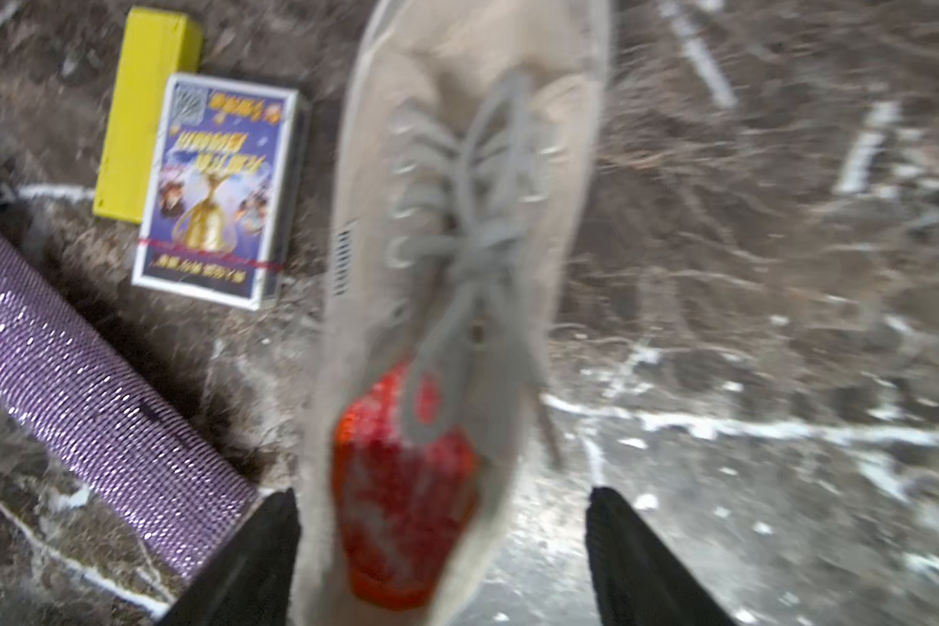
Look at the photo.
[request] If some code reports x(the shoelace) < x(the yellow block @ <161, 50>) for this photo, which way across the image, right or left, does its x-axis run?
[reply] Left.
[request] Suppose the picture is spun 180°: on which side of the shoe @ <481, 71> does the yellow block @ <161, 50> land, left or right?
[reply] Right.
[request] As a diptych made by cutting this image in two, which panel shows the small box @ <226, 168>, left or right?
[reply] Left.
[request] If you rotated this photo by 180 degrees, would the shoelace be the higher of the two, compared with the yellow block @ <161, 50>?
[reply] Yes.
